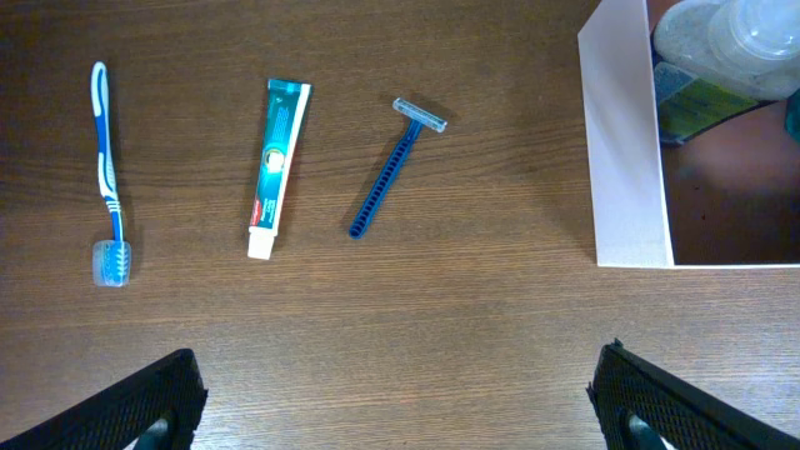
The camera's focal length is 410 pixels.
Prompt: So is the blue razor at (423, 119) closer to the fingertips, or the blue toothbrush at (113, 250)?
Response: blue razor

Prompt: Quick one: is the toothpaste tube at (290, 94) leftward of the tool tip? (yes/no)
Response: yes

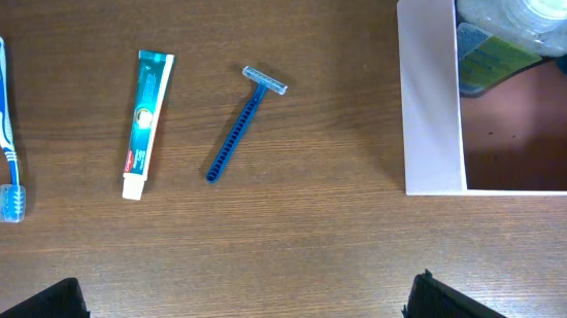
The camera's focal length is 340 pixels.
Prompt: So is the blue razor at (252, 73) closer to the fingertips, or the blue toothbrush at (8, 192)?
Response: blue razor

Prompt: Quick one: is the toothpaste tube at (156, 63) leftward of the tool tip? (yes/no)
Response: yes

